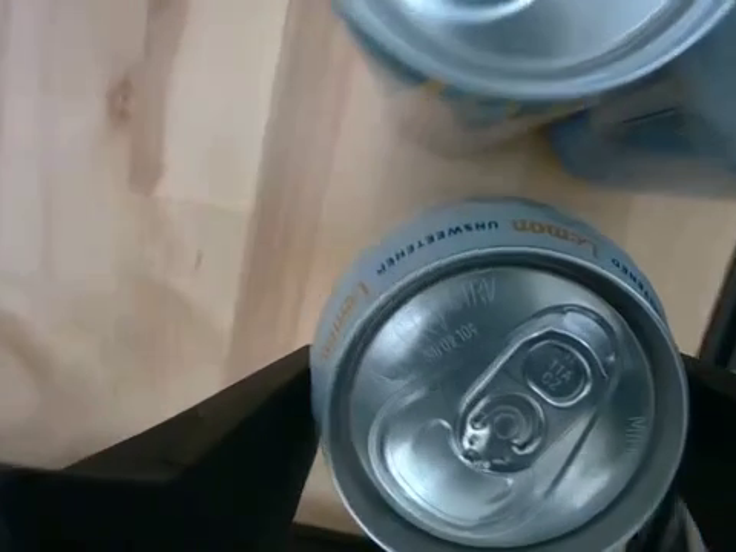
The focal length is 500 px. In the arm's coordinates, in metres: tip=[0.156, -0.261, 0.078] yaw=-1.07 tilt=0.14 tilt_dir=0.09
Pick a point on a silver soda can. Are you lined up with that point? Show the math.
Silver soda can: at (492, 66)
Where the gripper would land: (479, 367)
Gap right in the image ≈ -0.007 m, after correcting for the viewing angle (in raw pixels, the point is right of the landing spot)
Gap up in the image ≈ 0.053 m
Image right, in the arm's axes = (cos(yaw), sin(yaw)) = (cos(-1.07), sin(-1.07)) = (0.480, -0.877)
Image up, in the arm's axes = (-sin(yaw), cos(yaw)) = (0.877, 0.480)
Move = gap right × image right + gap up × image up = -0.007 × (0.480, -0.877) + 0.053 × (0.877, 0.480) = (0.043, 0.032) m
Target = tip + move = (0.156, -0.261) + (0.043, 0.032) = (0.199, -0.229) m
Distance to move = √(0.043² + 0.032²) = 0.054 m
Lined up (within 0.02 m)? 0.054 ≥ 0.02, so no
